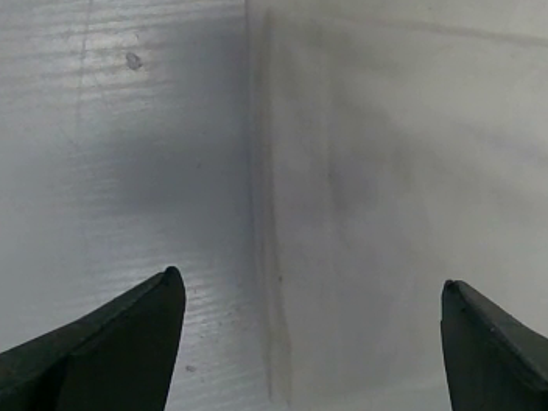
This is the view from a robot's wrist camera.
Query: The point at (523, 42): less than 500 mm from camera? True or false?
Result: true
Query: At what distance from the camera does the point at (324, 170) appear? Reply in plain English.
Result: The camera is 226 mm from the point at (324, 170).
Query: Are the camera and the point at (449, 209) separated by more than 400 mm? True or false?
Result: false
Query: How far back from the lens is the point at (296, 354)? Reply in plain English.
Result: 242 mm or so.
Query: what depth is the point at (452, 120) at
Reply in plain English.
Result: 227 mm or so.
Query: What is the distance between the camera and the point at (383, 156)? Reply in plain English.
Result: The depth is 227 mm.
Query: How far is it from the point at (296, 354) over to the point at (324, 170)? Reply in plain English.
Result: The distance is about 75 mm.
